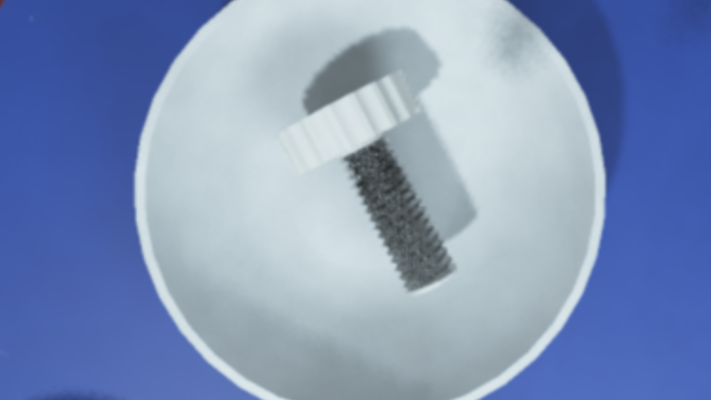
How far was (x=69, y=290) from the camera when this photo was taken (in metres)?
0.311

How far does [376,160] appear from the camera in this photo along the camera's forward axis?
0.866 ft

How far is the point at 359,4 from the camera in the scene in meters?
0.271

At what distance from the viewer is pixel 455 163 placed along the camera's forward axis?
29.8cm

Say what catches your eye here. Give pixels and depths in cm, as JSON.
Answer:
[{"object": "bolt", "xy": [376, 173], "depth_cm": 26.5}, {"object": "bowl", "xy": [306, 239], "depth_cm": 30.3}]

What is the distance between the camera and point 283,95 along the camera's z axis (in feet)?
0.960
